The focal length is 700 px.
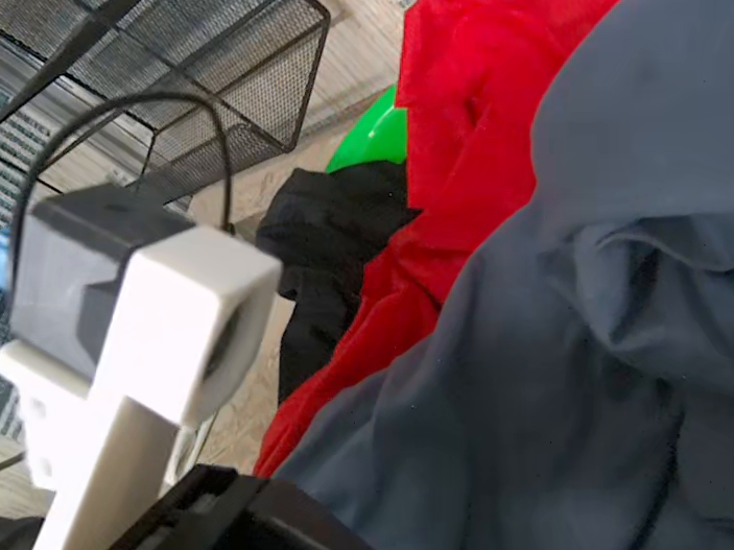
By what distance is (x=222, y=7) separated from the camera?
2.106 feet

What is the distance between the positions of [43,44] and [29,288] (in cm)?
70.4

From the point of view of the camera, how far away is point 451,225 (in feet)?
1.216

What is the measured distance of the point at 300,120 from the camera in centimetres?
69.1

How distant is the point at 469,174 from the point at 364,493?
0.547ft

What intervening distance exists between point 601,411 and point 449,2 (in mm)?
196

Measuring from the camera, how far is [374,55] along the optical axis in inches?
26.18

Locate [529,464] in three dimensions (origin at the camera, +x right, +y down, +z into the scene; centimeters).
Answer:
(6.5, 7.6, 31.1)

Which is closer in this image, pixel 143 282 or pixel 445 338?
pixel 143 282

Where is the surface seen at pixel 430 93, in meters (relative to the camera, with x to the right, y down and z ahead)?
(0.028, -0.088, 0.396)

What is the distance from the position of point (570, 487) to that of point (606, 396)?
0.124 ft

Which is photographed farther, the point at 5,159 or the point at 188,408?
the point at 5,159

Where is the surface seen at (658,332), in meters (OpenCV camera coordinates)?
(0.093, 0.019, 0.260)

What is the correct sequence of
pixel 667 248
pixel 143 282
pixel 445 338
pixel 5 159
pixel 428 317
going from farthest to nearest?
pixel 5 159
pixel 428 317
pixel 445 338
pixel 667 248
pixel 143 282

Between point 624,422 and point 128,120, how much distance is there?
62.9cm

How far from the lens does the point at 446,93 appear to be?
39.4 centimetres

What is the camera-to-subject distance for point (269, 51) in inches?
26.68

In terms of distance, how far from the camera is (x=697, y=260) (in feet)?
0.833

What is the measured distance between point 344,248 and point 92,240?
0.256m

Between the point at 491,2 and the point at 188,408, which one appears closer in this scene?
the point at 188,408

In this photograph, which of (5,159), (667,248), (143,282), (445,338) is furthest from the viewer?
(5,159)

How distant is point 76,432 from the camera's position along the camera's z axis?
133 mm

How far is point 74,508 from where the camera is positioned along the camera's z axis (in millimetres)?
138
